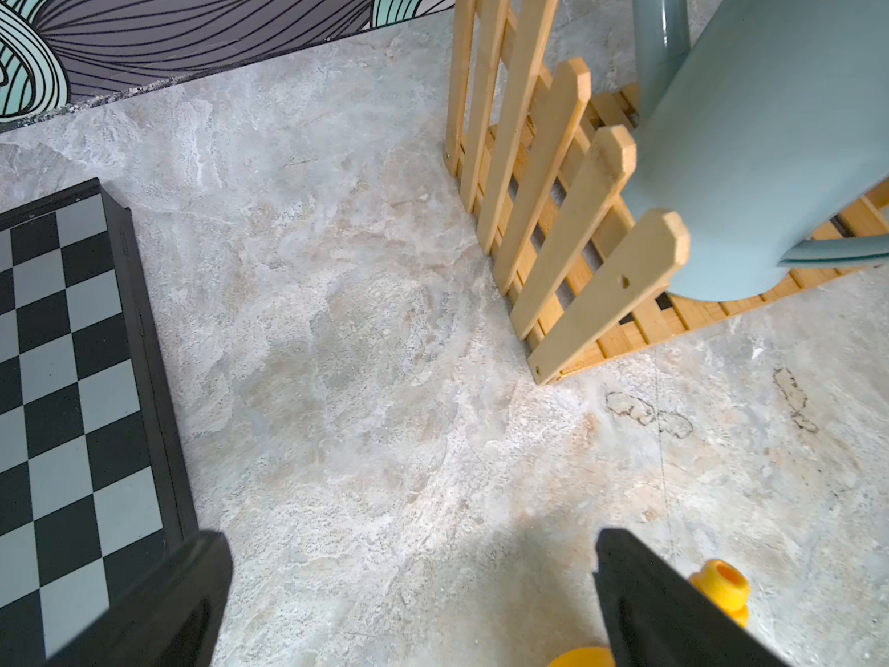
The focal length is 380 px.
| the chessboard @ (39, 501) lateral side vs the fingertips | Left |
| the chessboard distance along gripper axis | 0.100 metres |
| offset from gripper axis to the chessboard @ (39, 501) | 0.224 metres to the left, 0.102 metres down |
